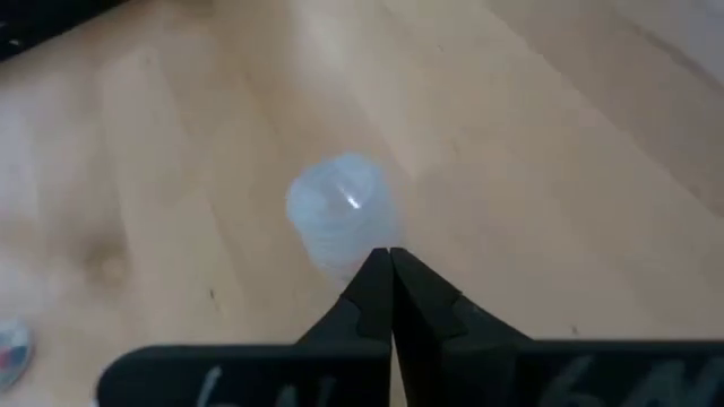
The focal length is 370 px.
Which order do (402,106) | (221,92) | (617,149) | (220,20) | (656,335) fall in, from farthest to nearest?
(220,20), (221,92), (402,106), (617,149), (656,335)

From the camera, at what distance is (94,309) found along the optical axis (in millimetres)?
178

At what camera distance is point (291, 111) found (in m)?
0.206

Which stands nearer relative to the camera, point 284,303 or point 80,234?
point 284,303

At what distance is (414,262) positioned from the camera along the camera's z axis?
3.77 inches

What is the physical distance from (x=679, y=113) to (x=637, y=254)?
0.242 ft

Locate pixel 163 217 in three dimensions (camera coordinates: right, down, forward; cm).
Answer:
(-10.4, 0.7, 19.2)

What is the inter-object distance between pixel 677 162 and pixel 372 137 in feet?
0.444

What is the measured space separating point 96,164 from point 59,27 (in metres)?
0.143

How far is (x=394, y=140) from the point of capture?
18.6 centimetres

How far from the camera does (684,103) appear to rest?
16.6 centimetres

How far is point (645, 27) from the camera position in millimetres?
186

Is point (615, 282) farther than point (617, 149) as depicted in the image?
No

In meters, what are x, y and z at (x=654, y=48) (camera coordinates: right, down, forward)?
(0.148, -0.078, 0.181)

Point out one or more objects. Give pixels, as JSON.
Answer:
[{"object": "pale-blue translucent vial", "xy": [338, 221]}]

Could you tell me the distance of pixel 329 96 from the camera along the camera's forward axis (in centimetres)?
20.5

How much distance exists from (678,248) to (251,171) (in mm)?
193

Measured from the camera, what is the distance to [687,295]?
0.443 ft
